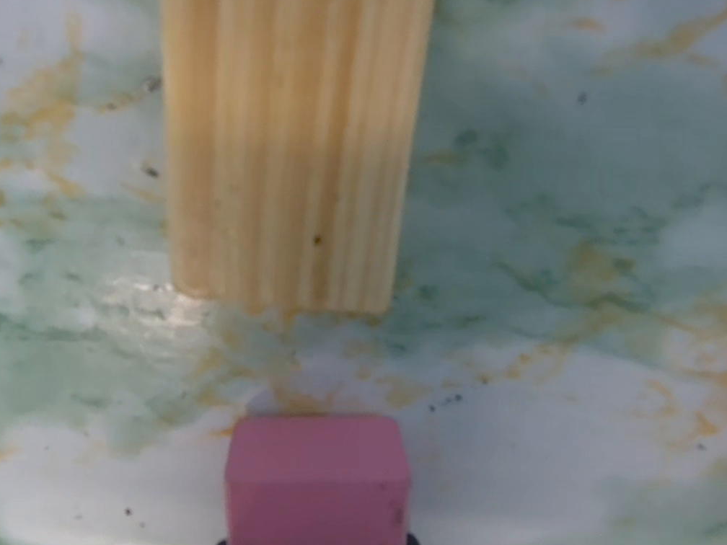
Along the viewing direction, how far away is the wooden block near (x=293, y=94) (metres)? Depth: 0.055 metres.
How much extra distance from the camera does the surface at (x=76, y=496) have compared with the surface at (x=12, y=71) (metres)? Depth difference is 0.025 metres.
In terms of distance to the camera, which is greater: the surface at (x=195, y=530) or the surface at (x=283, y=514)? The more distant is the surface at (x=195, y=530).
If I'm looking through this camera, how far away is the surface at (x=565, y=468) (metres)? About 0.093 metres from the camera.
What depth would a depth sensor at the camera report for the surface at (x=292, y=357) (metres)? Estimated at 0.081 metres.
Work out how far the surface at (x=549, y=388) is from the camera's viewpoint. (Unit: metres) About 0.087 metres from the camera.
